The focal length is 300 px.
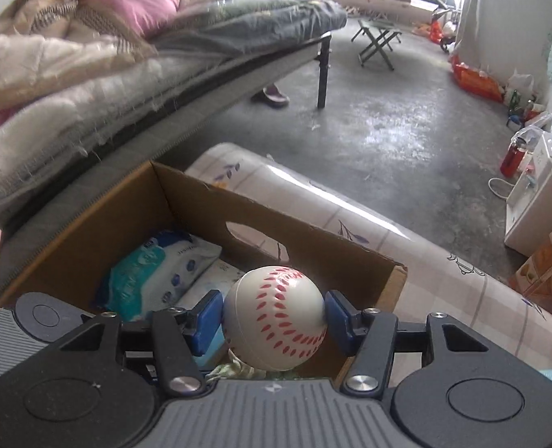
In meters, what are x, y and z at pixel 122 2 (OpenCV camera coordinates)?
(-0.424, -0.610, 0.596)

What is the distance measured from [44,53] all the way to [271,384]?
0.728 m

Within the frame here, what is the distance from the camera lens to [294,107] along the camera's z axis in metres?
1.383

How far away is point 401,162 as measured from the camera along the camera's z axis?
1.111 metres

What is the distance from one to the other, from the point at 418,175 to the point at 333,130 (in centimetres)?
41.3

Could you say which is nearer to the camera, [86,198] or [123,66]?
[123,66]

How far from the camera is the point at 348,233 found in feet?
1.187

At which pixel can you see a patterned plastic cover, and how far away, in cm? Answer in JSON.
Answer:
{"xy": [419, 264], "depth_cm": 32.6}

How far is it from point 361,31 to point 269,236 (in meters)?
2.789

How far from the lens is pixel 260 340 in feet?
0.371

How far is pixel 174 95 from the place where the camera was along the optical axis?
60.5 centimetres

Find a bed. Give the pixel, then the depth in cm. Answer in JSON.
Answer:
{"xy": [113, 68], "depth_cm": 49.9}

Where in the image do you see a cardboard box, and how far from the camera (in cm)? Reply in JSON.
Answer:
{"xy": [301, 230], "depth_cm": 24.6}

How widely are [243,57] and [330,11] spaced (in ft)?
1.655

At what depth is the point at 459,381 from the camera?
0.053 meters

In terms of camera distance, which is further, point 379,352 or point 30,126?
point 30,126

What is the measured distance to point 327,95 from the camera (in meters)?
1.461

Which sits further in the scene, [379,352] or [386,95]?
[386,95]

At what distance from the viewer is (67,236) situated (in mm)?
252

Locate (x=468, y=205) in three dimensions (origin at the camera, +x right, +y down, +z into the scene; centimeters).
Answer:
(70.3, -6.8, 95.6)
